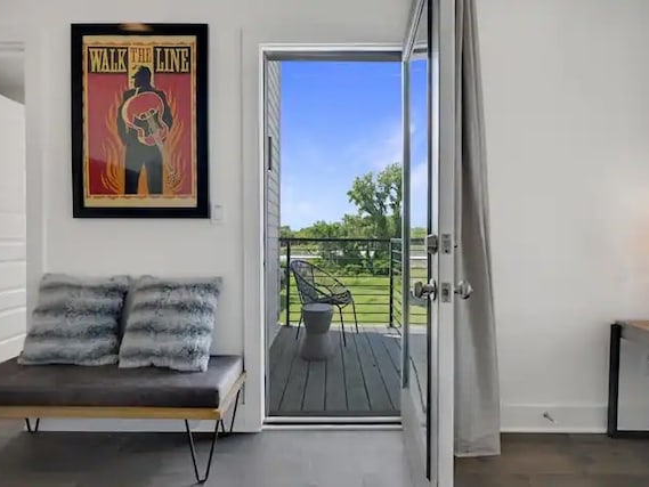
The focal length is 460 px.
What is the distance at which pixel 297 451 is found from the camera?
2.37 meters

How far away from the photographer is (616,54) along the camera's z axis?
8.27 ft

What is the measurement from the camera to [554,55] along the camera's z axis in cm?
253

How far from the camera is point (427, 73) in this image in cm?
174

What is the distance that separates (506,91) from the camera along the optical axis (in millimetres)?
2541

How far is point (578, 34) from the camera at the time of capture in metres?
2.52

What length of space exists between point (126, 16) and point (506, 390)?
294 cm

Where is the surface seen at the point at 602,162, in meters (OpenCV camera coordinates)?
(1.55, -0.45, 2.53)

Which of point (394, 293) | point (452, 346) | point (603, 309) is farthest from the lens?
point (394, 293)

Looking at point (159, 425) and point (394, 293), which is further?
point (394, 293)

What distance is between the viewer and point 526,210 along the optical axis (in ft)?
8.38

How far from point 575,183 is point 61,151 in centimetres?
284

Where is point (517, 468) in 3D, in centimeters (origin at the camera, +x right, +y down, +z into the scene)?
(92, 107, 219)

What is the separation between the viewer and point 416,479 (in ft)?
6.14

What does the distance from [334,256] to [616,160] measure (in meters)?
2.57

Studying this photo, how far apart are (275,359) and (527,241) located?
2234 mm

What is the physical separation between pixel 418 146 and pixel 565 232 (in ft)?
3.55

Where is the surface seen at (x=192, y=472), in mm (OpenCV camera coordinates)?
(-611, 1061, 2161)

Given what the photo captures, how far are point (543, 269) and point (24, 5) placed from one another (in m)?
3.18

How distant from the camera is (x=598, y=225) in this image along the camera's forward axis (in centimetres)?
254

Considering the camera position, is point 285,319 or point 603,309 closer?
point 603,309

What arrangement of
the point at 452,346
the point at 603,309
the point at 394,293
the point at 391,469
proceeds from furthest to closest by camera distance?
the point at 394,293
the point at 603,309
the point at 391,469
the point at 452,346
